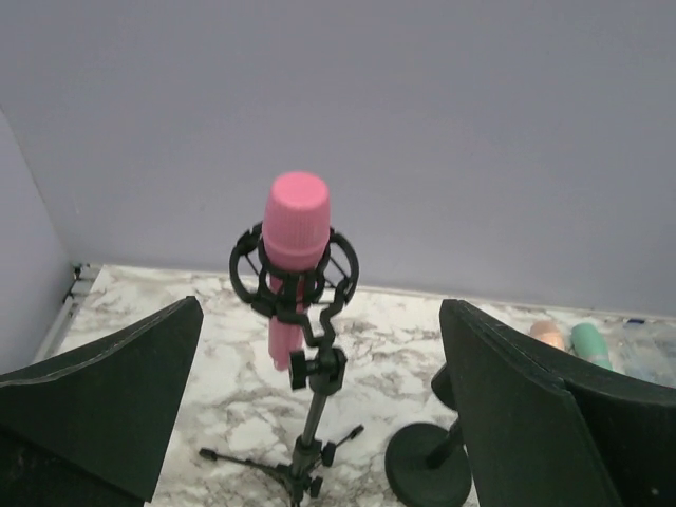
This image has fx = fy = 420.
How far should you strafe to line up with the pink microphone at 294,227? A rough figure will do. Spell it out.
left by twenty-two millimetres
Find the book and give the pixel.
book not visible
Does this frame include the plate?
no
